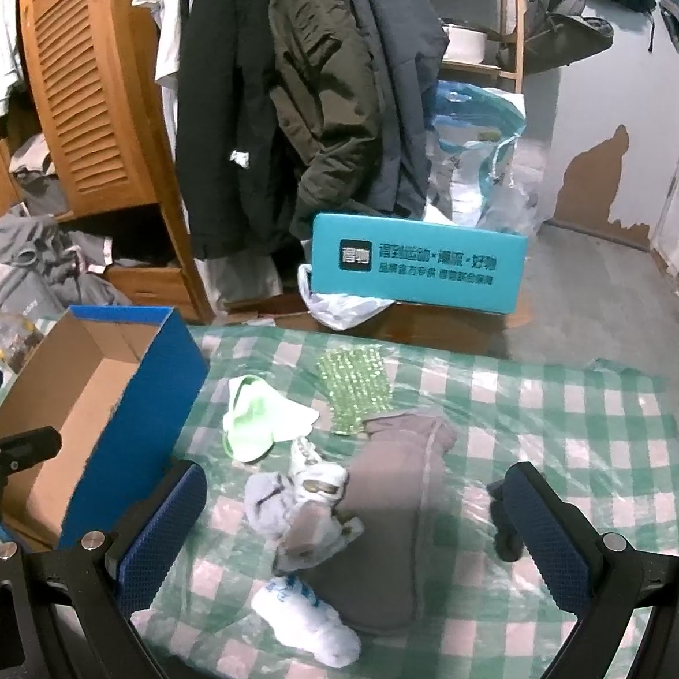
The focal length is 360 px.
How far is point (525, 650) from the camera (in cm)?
21.4
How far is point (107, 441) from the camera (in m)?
0.255
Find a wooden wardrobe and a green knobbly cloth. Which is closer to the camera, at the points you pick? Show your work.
Wooden wardrobe: at (115, 110), depth ≈ 49.4 cm
Green knobbly cloth: at (359, 389), depth ≈ 39.6 cm
Comparison: 39.6 < 49.4
Closer: green knobbly cloth
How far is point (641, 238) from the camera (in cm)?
126.6
